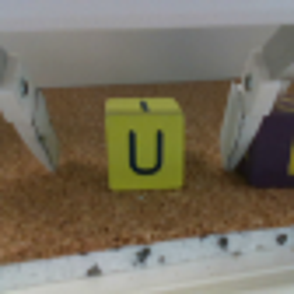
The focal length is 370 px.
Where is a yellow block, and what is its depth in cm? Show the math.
Pixel: (145, 134)
Opposite edges: (110, 143), (183, 143)
Size in the image = 183 − 110 = 73 px
Real size ≈ 3.1 cm
Distance = focal length × real size / size in the image = 370 × 3.1 / 73 = 15.7 cm
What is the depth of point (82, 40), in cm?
39.0
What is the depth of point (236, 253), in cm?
14.1
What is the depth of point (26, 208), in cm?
14.9
